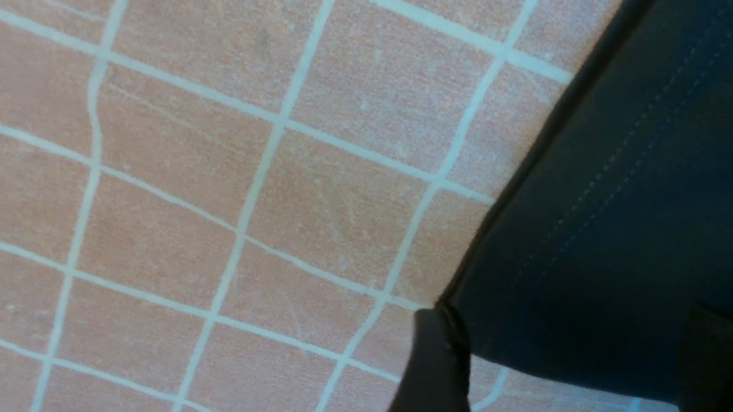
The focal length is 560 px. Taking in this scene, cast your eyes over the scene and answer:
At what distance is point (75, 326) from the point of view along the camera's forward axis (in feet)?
0.611

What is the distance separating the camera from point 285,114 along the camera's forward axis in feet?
0.511

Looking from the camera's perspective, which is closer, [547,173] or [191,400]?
[547,173]

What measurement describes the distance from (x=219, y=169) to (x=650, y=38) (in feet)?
0.396

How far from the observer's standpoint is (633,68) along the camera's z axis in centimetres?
14.7

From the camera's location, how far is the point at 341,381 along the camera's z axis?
0.634 feet

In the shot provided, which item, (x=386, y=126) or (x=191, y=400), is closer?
(x=386, y=126)

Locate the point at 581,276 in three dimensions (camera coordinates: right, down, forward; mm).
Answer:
(65, 21, 169)

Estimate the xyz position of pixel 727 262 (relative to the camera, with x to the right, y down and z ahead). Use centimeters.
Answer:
(10.6, 1.7, 16.4)

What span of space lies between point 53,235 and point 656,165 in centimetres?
17.9

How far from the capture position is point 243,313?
0.600 feet

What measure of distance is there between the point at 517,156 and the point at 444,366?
0.270 feet

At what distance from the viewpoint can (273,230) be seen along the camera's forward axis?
0.170m

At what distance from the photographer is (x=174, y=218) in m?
0.170

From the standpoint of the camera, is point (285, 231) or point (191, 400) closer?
point (285, 231)

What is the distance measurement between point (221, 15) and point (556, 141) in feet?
0.317

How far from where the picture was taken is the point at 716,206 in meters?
0.158

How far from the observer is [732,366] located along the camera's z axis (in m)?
0.105

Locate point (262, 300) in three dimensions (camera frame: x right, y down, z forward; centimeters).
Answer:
(-3.4, 3.1, 18.1)

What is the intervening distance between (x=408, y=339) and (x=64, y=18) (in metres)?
0.138

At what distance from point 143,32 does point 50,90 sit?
32 millimetres
